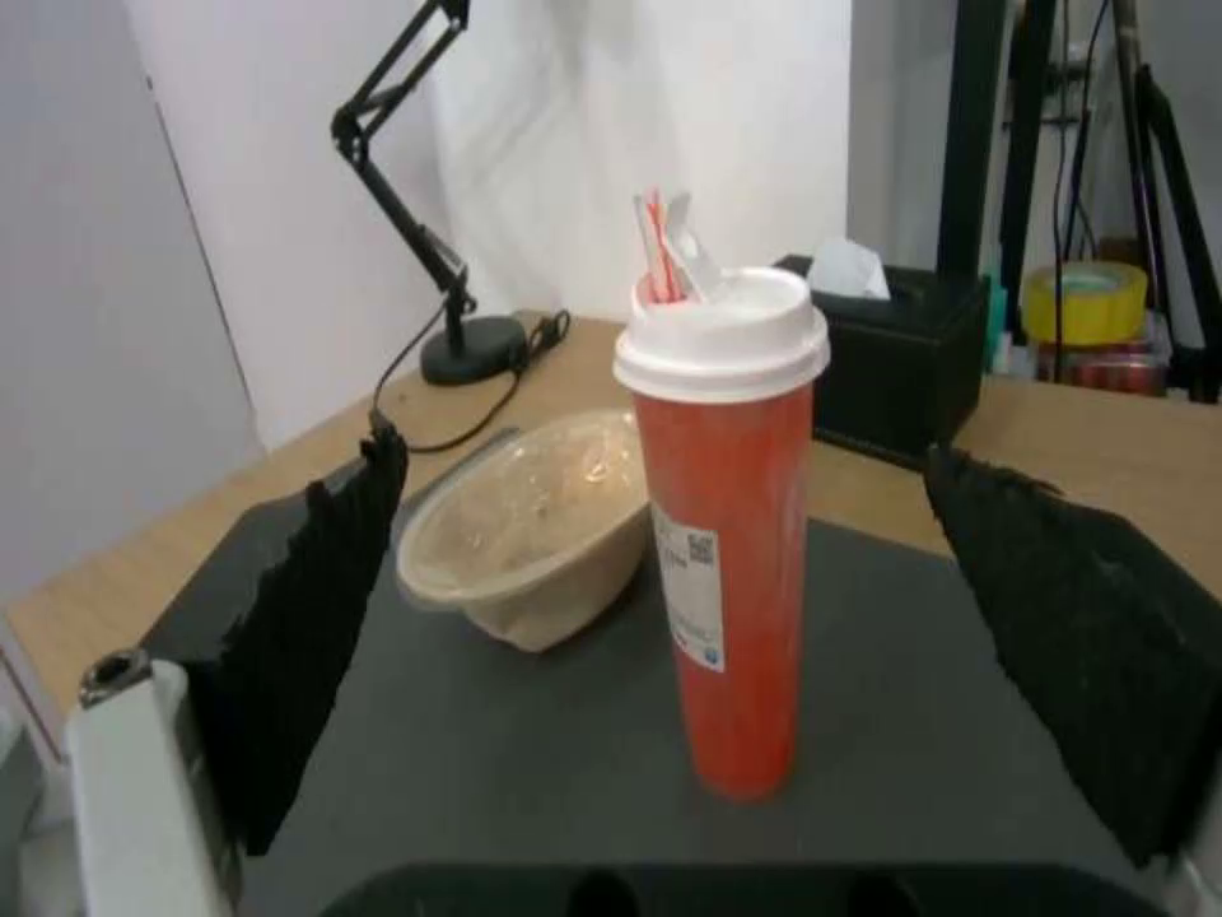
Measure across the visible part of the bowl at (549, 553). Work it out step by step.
Physical span: about 13.7 cm
Endpoints: (485, 451), (593, 622)
Span in pixels = sqrt((593 - 485)^2 + (622 - 451)^2) = 202 px
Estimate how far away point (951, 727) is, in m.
0.33
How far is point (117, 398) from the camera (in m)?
0.94
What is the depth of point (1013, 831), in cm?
28.6
